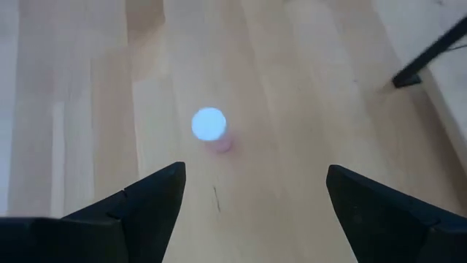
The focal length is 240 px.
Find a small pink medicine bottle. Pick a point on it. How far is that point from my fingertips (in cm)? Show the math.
Where the fingertips would meet: at (257, 175), depth: about 11.0 cm
Small pink medicine bottle: at (209, 131), depth: about 17.6 cm
Ahead = object depth - fingertip depth = 17.6 - 11.0 = 6.6 cm
Right of the fingertips: about -2.9 cm
Down from the fingertips: about -2.1 cm
Distance = sqrt(ahead^2 + right^2 + down^2) = sqrt(6.6^2 + (-2.9)^2 + (-2.1)^2) = 7.5 cm
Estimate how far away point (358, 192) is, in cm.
8.5
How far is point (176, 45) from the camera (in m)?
0.27
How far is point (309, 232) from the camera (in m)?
0.21
